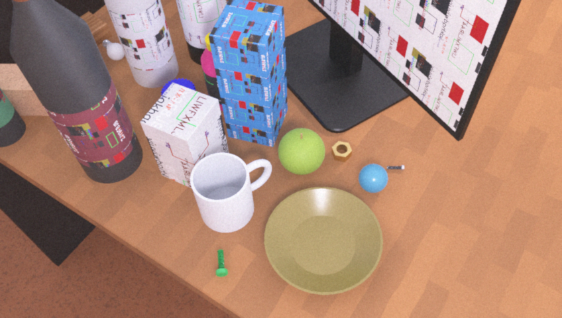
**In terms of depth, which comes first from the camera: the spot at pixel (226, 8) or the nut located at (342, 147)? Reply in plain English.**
the spot at pixel (226, 8)

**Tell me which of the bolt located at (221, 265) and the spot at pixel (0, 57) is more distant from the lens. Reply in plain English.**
The spot at pixel (0, 57) is more distant.

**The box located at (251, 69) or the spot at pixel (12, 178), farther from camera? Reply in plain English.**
The spot at pixel (12, 178) sits farther back.

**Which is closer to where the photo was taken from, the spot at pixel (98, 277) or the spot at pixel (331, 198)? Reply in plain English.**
Looks like the spot at pixel (331, 198).

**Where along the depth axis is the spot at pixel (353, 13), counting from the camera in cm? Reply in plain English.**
71.0 cm or so.

